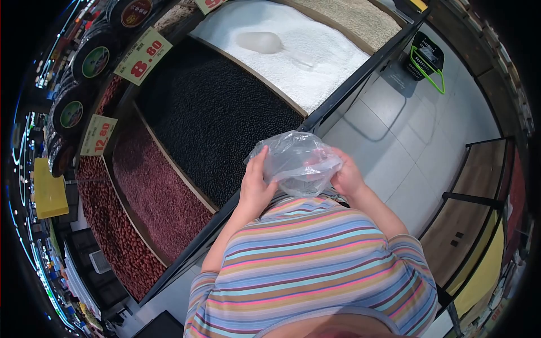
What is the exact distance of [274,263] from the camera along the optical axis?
21.2 centimetres

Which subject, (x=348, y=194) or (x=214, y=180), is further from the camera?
(x=214, y=180)

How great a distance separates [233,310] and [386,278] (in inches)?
7.83

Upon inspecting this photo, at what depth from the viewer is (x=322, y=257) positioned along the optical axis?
0.675ft

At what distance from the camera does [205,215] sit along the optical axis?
611 millimetres

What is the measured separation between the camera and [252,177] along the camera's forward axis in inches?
13.99

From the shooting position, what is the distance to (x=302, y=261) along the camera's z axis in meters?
0.21

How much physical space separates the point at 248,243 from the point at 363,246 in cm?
17.1

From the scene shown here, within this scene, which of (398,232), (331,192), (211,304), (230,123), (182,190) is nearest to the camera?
(211,304)

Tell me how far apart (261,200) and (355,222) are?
0.643 ft

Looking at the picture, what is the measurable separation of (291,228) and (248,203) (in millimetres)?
127

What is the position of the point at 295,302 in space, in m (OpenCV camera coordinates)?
(0.025, 0.144, 0.156)

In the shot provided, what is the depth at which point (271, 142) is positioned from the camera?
1.254 ft

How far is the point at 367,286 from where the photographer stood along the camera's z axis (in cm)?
15.2

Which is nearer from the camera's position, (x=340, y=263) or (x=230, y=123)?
(x=340, y=263)

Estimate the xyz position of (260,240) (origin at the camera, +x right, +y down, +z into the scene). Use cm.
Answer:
(-2.0, 10.1, 25.2)

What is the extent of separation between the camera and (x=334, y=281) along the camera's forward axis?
0.556 feet

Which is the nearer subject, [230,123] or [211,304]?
[211,304]

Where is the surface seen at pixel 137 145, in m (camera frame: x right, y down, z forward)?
(-0.603, -0.132, 0.584)

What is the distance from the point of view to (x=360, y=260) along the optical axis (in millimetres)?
186

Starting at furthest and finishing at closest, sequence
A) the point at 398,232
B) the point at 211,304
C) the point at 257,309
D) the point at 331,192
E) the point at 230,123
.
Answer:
the point at 230,123, the point at 331,192, the point at 398,232, the point at 211,304, the point at 257,309

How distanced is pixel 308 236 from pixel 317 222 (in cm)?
2.8

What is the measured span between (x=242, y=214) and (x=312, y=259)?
0.19m
